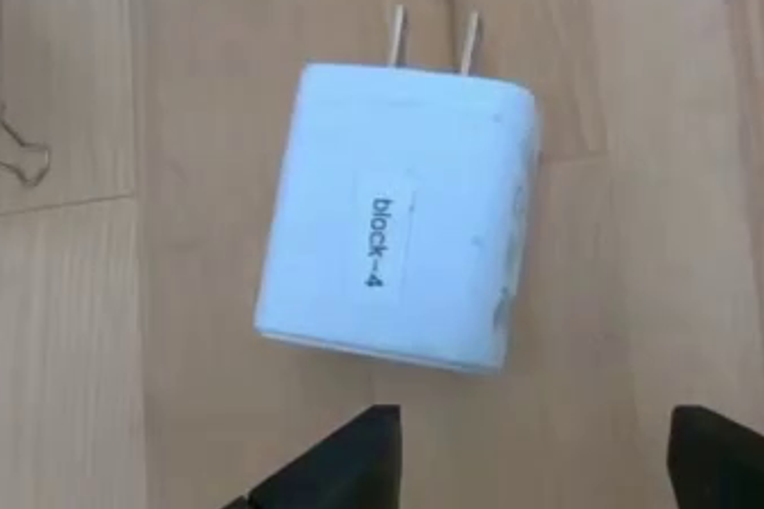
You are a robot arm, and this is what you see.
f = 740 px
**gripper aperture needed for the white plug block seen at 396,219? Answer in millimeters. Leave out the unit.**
39

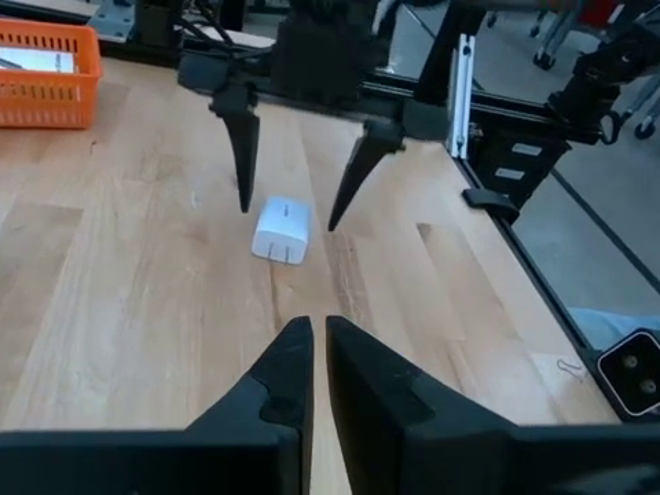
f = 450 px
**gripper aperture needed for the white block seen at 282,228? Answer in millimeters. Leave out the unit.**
38

